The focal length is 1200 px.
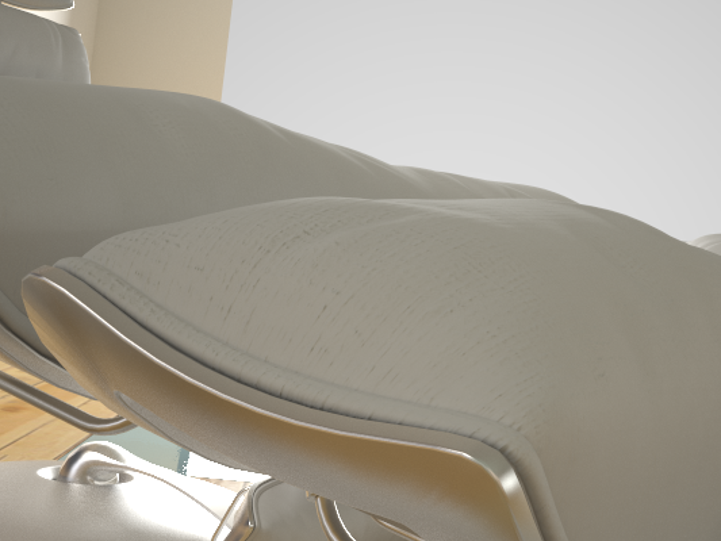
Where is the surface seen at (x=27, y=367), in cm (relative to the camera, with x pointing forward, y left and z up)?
(31, 8, -2)

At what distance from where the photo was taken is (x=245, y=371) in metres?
0.23

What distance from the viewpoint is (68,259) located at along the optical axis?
0.85ft

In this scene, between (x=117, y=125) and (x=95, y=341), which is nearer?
(x=95, y=341)

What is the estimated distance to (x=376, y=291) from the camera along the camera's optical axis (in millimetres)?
229

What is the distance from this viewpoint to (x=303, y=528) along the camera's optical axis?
1169mm

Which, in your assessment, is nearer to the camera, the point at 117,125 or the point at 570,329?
the point at 570,329

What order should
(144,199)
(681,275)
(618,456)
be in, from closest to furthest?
(618,456), (681,275), (144,199)

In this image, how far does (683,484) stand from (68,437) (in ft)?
6.51

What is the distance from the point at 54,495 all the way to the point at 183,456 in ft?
2.21

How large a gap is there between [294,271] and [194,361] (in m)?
0.03

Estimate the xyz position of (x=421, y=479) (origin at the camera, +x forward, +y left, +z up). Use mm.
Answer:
(205, -10, -36)

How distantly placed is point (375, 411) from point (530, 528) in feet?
0.11

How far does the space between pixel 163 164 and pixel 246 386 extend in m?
0.14

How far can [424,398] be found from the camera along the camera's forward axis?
0.21 m

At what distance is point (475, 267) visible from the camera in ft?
0.77

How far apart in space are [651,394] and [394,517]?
0.22 feet

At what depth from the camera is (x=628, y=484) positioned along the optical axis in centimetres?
23

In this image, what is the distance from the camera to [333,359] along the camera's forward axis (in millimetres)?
224

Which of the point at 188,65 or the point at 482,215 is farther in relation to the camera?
the point at 188,65

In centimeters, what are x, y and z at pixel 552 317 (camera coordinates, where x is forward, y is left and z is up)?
(23, -4, -1)

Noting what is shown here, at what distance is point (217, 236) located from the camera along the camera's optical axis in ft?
0.83

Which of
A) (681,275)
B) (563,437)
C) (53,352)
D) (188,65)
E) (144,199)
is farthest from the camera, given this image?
(188,65)
